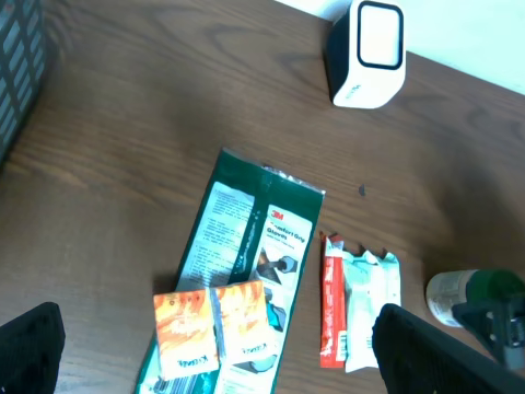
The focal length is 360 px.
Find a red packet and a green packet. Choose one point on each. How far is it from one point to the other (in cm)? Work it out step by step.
Red packet: pixel (334, 339), depth ≈ 39.6 cm
Green packet: pixel (248, 244), depth ≈ 40.2 cm
Difference in the image plane ≈ 14.3 cm
Depth difference = 40.2 − 39.6 = 0.6 cm
Total distance = √(difference in the image plane² + depth difference²) = √(14.3² + 0.6²) = 14.3 cm
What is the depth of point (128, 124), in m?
0.415
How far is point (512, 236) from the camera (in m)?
0.522
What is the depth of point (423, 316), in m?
0.446
